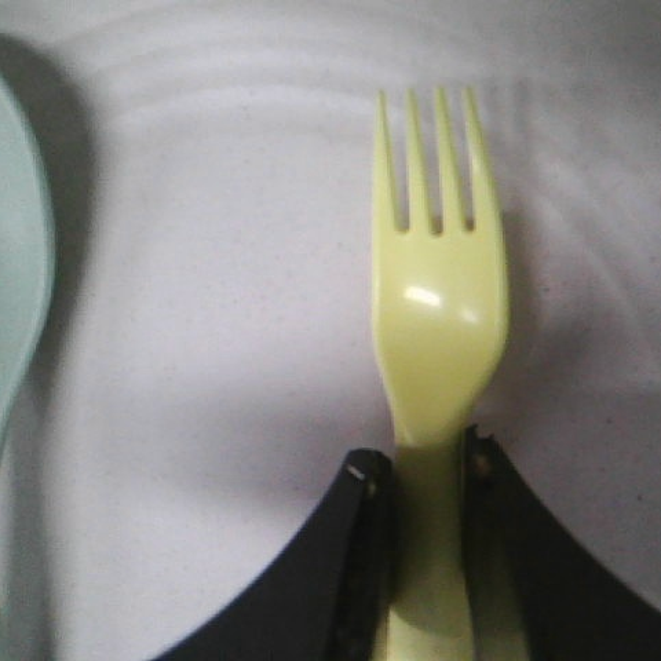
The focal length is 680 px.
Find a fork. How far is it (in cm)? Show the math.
Location: (439, 296)
Opposite edges: (382, 374), (492, 374)
Size in pixels = 492 − 382 = 110 px
True size ≈ 1.9 cm
Distance = focal length × true size / size in pixels = 680 × 1.9 / 110 = 11.7 cm
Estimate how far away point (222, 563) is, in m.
0.147
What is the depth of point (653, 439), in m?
0.130
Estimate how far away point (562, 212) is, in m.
0.130
